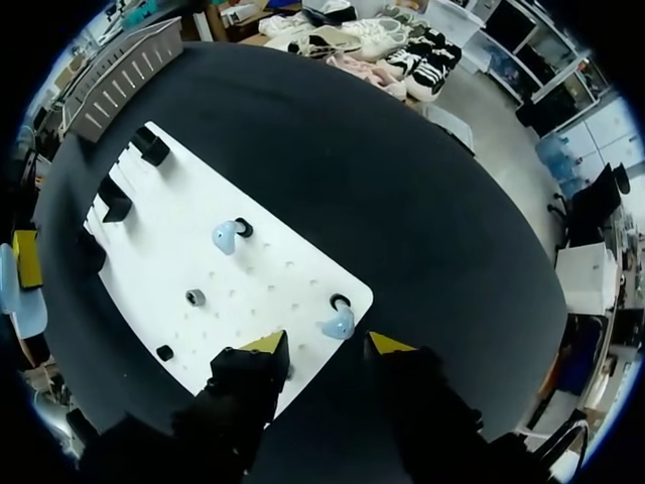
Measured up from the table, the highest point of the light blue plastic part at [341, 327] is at 3.9 centimetres.
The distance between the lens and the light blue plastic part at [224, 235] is 10.5 centimetres.
